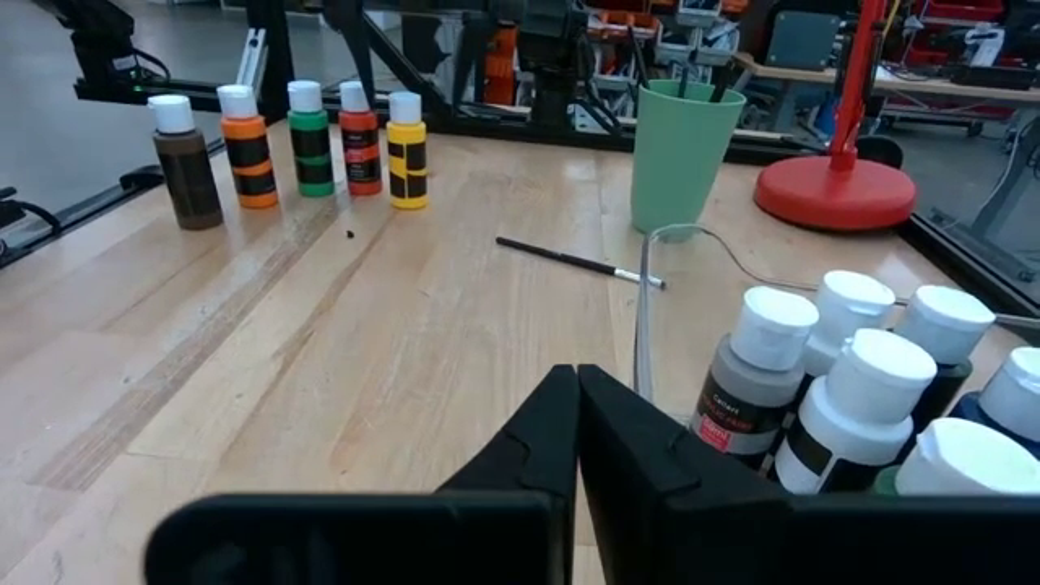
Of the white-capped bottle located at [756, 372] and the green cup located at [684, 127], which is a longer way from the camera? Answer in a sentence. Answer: Of the pair the white-capped bottle located at [756, 372] and the green cup located at [684, 127], the one farther out is the green cup.
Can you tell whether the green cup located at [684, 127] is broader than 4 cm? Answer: yes
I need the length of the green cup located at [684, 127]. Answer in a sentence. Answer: The object referred to as the green cup located at [684, 127] is roughly 12 cm long.
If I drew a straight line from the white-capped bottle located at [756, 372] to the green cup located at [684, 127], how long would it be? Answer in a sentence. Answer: A string stretched from the white-capped bottle located at [756, 372] to the green cup located at [684, 127] would measure 28 cm.
